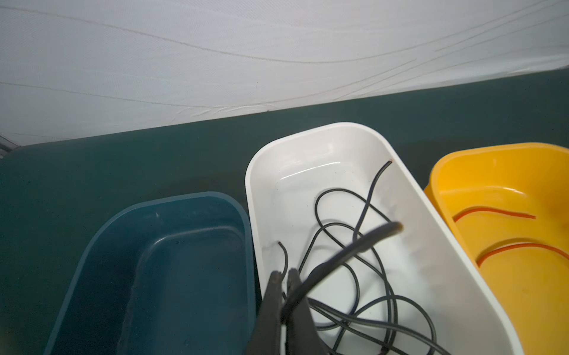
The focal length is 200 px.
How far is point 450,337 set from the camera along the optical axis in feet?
0.544

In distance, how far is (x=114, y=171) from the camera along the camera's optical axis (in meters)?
0.331

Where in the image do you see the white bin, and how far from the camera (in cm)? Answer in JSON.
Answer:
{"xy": [307, 135], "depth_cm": 24.3}

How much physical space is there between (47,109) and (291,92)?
0.423 metres

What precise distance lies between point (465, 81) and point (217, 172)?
1.583 feet

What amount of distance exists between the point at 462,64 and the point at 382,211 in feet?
1.065

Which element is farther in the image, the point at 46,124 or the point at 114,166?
the point at 46,124

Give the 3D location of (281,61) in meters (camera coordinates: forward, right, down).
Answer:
(0.318, 0.002, -0.164)

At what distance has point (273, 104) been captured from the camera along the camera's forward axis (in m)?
0.380

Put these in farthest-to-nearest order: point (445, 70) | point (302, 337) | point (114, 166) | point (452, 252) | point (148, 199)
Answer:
point (445, 70) → point (114, 166) → point (148, 199) → point (452, 252) → point (302, 337)

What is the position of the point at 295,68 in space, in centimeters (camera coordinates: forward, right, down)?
(32.9, 2.5, -15.9)

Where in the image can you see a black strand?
[363, 242]

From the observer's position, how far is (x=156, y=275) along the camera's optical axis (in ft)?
0.764

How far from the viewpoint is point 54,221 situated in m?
0.291

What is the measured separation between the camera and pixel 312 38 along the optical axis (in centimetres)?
29.6

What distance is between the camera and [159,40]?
27.7 cm

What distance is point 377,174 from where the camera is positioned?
238mm

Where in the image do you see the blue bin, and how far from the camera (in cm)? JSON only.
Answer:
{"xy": [184, 197], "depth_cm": 21.4}

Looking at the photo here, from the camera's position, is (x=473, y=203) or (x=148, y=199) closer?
(x=473, y=203)

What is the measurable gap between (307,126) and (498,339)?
291 mm
